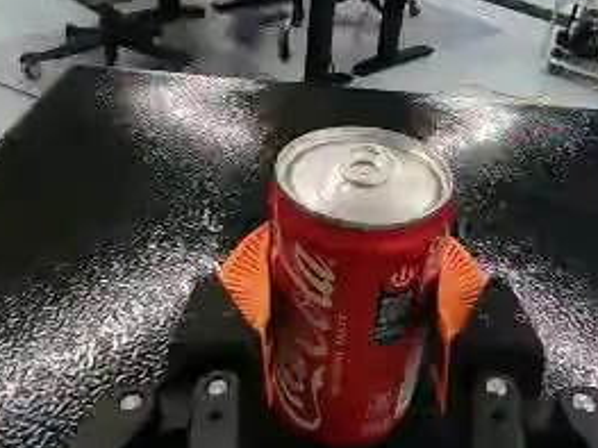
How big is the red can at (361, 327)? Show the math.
True span ~ 10.9 cm
Endpoints: (361, 128), (361, 444)
Apparent span = 444 - 128 = 316 px
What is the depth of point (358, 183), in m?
0.16
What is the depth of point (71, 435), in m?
0.20
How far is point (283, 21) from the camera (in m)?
3.10
